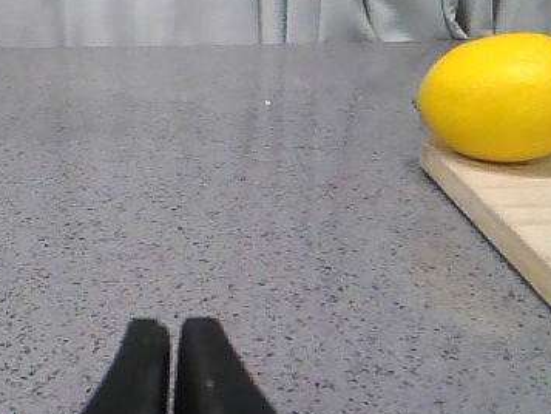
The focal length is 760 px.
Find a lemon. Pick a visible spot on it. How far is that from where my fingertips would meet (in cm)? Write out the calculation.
Where the fingertips would meet: at (172, 372), depth ~ 11.6 cm
Lemon: at (511, 95), depth ~ 37.5 cm
Forward = object depth - fingertip depth = 37.5 - 11.6 = 25.9 cm
Right of the fingertips ~ 16.5 cm
Down from the fingertips ~ -6.3 cm
Straight-line distance = sqrt(forward**2 + right**2 + down**2) = sqrt(25.9**2 + 16.5**2 + (-6.3)**2) = 31.3 cm
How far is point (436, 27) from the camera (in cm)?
77.4
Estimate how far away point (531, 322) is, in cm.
30.0
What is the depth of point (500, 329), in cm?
29.5
